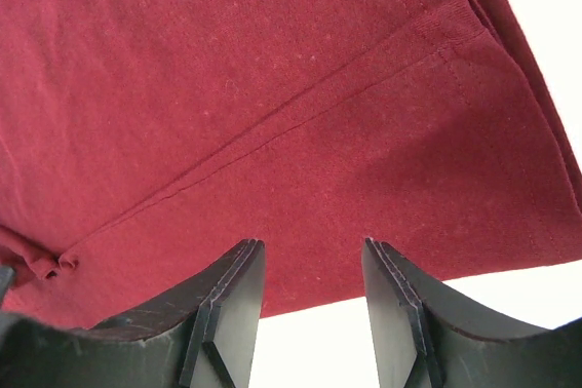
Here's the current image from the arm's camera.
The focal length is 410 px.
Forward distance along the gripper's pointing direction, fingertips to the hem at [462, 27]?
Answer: 5.0 cm
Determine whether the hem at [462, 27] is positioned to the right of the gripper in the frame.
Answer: Yes
